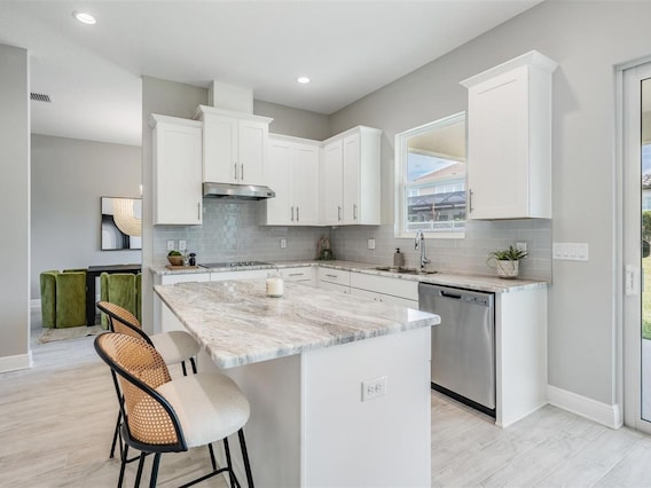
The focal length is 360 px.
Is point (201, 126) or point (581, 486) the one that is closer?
point (581, 486)

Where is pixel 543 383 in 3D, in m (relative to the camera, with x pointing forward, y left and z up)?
(2.75, -1.62, -1.04)

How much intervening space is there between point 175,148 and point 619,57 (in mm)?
3746

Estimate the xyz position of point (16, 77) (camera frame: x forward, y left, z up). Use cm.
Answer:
(337, 299, 161)

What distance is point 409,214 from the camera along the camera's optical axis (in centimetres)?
413

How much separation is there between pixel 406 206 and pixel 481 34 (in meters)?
1.76

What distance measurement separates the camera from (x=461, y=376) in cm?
271

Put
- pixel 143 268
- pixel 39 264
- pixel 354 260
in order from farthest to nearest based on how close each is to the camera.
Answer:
1. pixel 39 264
2. pixel 354 260
3. pixel 143 268

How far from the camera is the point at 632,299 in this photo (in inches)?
95.5

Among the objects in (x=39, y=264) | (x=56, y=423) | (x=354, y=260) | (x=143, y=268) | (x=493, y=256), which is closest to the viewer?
(x=56, y=423)

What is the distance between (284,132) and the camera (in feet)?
16.0

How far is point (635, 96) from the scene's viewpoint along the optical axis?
7.89 ft

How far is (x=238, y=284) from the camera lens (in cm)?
245

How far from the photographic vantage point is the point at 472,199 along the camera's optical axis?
9.72 feet

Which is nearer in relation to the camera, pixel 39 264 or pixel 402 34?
pixel 402 34

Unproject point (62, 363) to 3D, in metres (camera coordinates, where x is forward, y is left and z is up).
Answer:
(3.54, 2.67, -1.21)

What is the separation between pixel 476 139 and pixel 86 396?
3.74 m

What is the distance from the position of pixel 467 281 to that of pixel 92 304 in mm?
4961

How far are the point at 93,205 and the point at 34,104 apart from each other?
226 centimetres

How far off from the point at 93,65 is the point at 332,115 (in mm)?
2988

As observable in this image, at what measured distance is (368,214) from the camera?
427cm

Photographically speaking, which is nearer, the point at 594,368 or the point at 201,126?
the point at 594,368

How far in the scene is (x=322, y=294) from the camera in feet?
6.88
